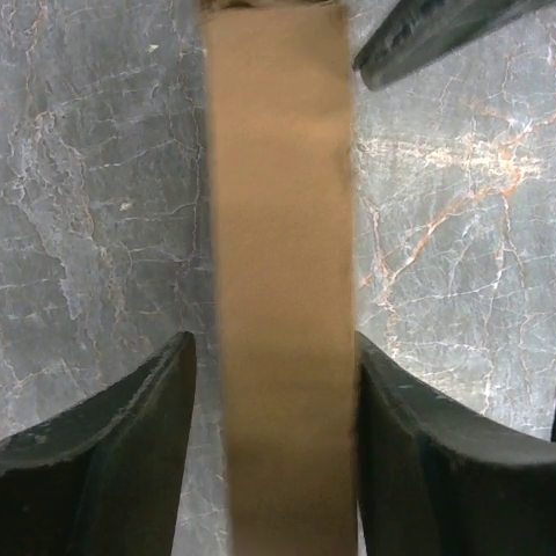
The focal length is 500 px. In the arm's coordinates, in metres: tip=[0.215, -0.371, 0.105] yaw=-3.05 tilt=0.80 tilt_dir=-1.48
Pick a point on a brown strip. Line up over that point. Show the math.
Brown strip: at (278, 74)
Spot straight below the gripper: (267, 341)
Offset right in the image ~ 0.003 m
Offset up in the image ~ 0.065 m
Image right, in the arm's axes = (cos(yaw), sin(yaw)) = (cos(-3.05), sin(-3.05)) = (-0.996, -0.091)
Image up, in the arm's axes = (-sin(yaw), cos(yaw)) = (0.091, -0.996)
Move = offset right * image right + offset up * image up = 0.003 * (-0.996, -0.091) + 0.065 * (0.091, -0.996) = (0.003, -0.065) m
Target = tip + move = (0.215, -0.371) + (0.003, -0.065) = (0.218, -0.436) m
Distance to move = sqrt(0.003**2 + (-0.065)**2) = 0.065 m
Already lined up (within 0.02 m)? 0.065 >= 0.02, so no
